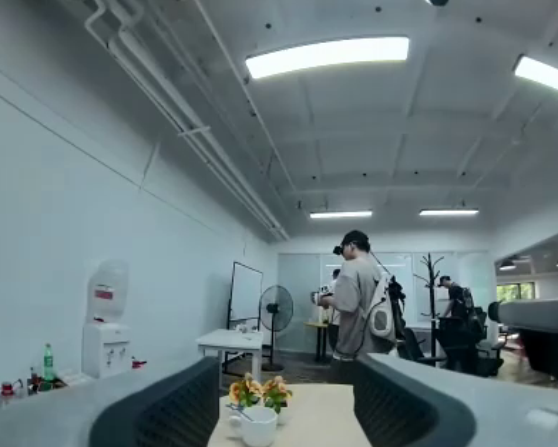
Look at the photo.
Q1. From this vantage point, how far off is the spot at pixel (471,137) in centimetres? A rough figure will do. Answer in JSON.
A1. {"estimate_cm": 282}

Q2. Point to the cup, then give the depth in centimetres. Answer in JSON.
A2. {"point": [256, 429], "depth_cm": 40}

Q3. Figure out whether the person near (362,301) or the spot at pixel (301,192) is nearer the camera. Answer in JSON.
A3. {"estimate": "person near (362,301)"}

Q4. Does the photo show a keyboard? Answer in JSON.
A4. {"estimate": false}

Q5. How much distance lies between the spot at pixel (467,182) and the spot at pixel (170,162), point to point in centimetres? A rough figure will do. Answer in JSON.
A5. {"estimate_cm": 539}

